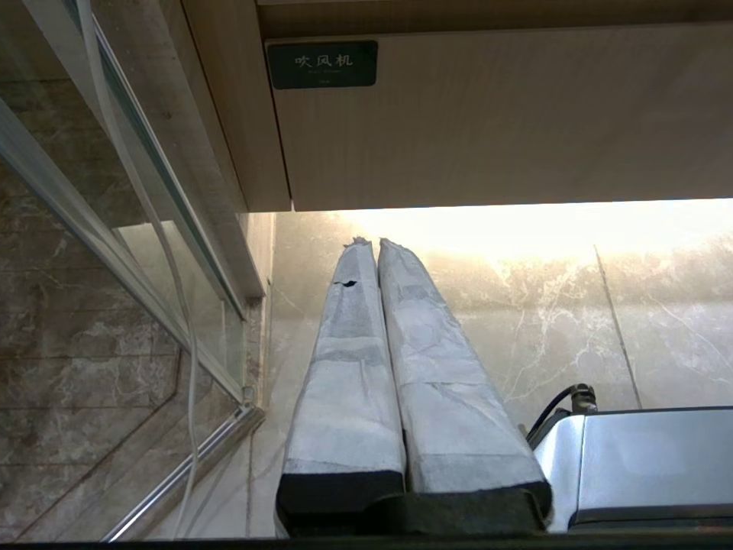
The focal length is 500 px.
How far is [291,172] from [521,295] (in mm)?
452

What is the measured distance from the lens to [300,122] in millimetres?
485

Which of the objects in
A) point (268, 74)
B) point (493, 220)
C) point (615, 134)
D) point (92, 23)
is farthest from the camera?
point (493, 220)

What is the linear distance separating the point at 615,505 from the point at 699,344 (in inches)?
17.96

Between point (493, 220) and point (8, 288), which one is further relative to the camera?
point (493, 220)

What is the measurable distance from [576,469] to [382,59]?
415mm

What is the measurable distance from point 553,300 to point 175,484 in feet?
2.047

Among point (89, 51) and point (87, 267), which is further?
point (87, 267)

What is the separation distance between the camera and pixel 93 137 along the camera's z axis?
0.262 meters

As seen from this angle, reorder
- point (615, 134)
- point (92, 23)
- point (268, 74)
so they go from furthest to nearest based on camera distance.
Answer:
point (615, 134) > point (268, 74) > point (92, 23)

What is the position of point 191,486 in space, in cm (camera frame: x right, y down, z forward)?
(-22.8, 27.2, 61.6)

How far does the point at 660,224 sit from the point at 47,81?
0.947 meters

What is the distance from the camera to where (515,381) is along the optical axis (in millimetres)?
758

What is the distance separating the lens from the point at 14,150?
0.658 feet

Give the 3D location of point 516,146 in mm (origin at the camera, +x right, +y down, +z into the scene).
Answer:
(158, -138, 547)

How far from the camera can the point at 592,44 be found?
43.4 cm

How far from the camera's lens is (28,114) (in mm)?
211

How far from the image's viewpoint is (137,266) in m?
0.313

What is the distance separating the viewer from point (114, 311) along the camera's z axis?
2.367ft

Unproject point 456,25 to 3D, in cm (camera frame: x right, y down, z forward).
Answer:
(7.1, -20.1, 40.8)

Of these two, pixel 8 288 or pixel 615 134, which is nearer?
pixel 615 134

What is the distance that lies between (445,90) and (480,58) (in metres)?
0.042

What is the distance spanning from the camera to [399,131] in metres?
0.510
